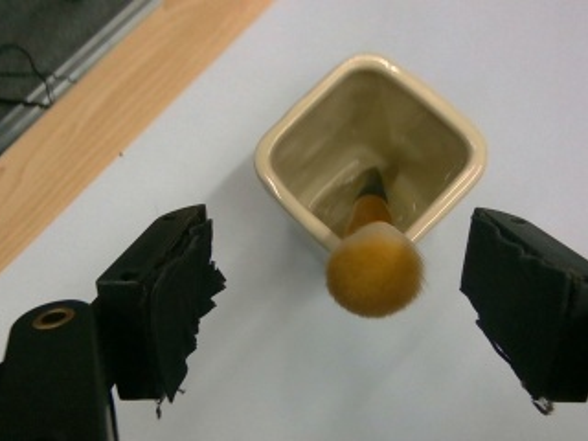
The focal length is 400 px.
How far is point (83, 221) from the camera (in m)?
0.299
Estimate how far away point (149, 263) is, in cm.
7.4
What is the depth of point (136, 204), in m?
0.297
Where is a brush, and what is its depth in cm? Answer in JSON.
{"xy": [372, 263], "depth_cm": 11.4}
